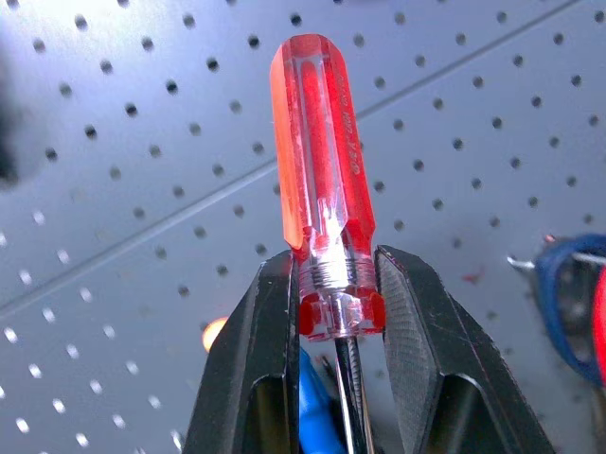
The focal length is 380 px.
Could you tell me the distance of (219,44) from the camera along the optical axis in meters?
0.221

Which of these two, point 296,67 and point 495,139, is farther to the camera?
point 495,139

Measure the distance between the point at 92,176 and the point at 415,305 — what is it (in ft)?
0.708

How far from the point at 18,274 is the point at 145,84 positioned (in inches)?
5.43

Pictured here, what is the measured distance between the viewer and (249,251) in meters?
0.231

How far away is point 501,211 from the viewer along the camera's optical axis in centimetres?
23.7

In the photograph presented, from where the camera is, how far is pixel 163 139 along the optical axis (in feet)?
0.734

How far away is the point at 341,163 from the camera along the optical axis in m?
0.101

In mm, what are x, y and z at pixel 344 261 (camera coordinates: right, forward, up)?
(11, 93, -8)

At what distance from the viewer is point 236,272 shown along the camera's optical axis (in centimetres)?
23.1

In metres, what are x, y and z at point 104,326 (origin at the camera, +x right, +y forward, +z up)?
(-0.119, 0.225, -0.060)

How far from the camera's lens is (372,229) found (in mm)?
99

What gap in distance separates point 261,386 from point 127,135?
0.676 feet

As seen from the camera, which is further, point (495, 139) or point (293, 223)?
point (495, 139)

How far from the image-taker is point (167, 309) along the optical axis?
0.750 feet

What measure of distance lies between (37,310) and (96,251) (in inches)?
1.97

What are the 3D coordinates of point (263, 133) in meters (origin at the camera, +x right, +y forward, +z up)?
(-0.023, 0.226, 0.058)

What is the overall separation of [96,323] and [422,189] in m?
0.216

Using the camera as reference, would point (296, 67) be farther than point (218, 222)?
No

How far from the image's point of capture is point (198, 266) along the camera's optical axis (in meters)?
0.230

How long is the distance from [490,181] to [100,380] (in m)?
0.271
